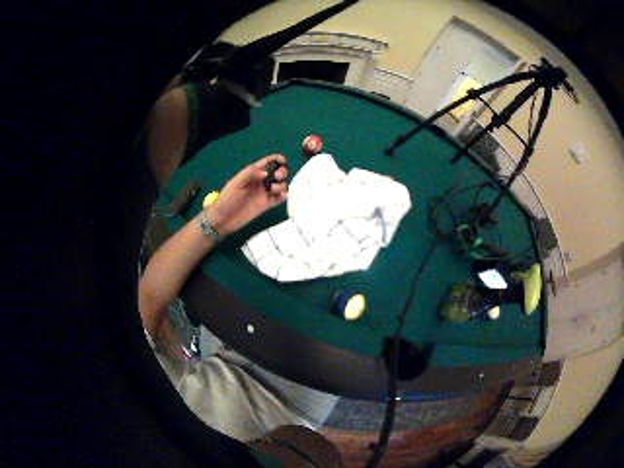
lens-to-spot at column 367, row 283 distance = 31.9 centimeters
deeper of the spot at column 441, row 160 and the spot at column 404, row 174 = The spot at column 441, row 160
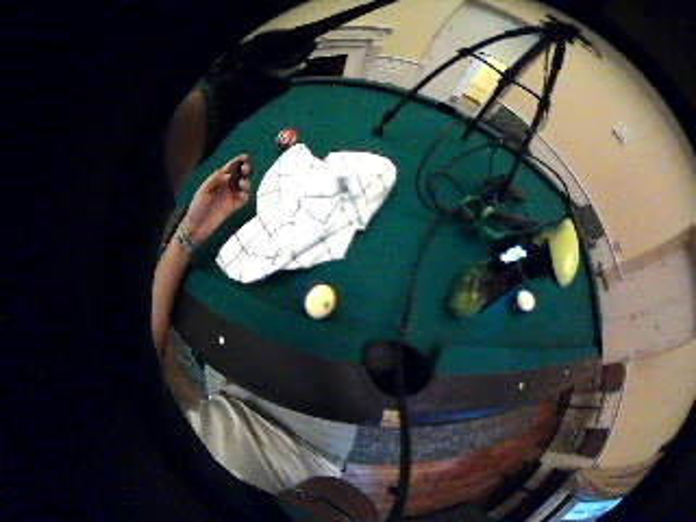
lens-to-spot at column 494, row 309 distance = 33.6 centimeters
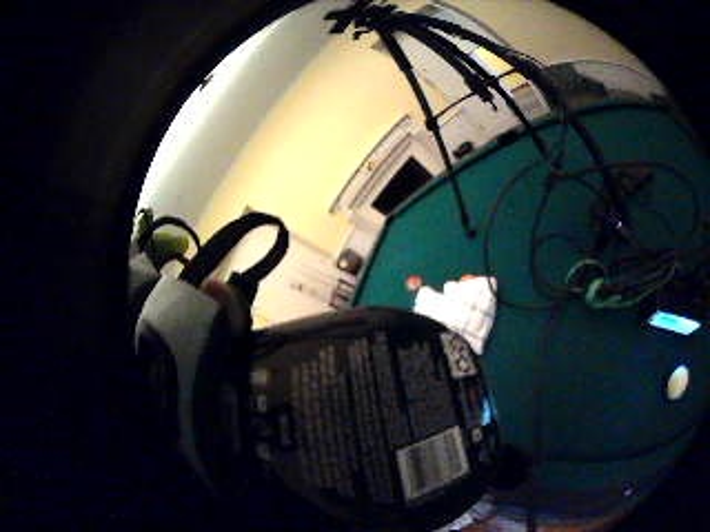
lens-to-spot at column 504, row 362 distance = 27.7 centimeters
